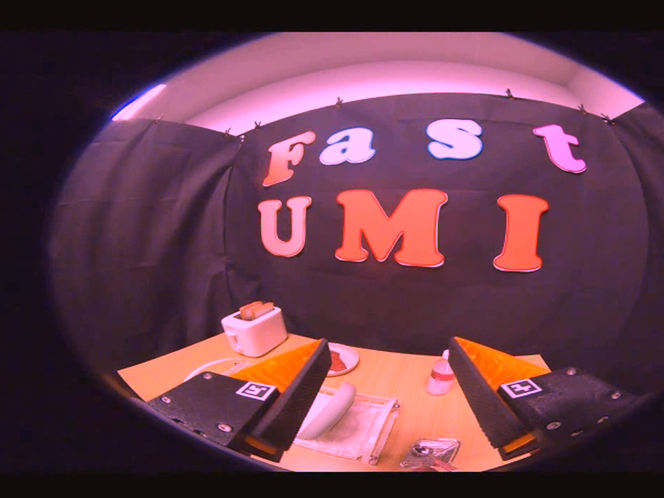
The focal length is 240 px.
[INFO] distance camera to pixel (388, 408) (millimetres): 395
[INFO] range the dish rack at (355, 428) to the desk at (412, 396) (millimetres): 194
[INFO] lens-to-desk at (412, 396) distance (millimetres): 456
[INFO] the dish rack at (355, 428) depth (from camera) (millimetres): 349
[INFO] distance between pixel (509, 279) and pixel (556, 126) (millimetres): 665
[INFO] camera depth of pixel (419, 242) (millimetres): 684
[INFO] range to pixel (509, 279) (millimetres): 551
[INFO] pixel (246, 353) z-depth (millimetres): 624
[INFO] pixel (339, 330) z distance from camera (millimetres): 860
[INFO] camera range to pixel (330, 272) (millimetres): 851
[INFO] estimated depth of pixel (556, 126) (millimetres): 402
